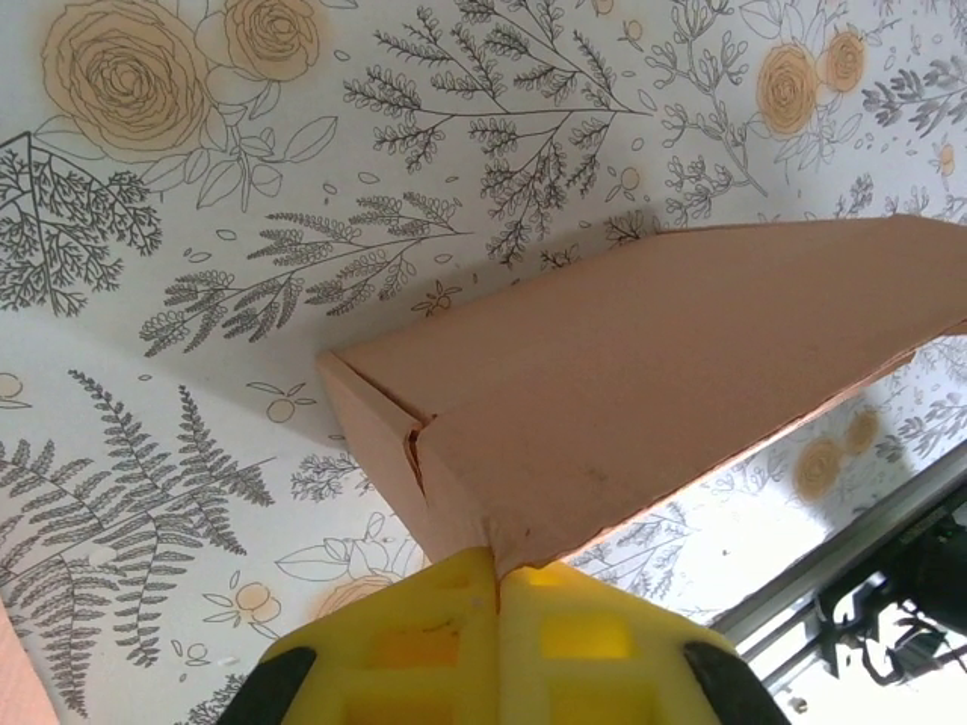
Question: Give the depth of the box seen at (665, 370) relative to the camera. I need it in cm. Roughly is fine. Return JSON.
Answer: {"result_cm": 12}

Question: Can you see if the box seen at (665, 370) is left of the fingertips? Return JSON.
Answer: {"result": false}

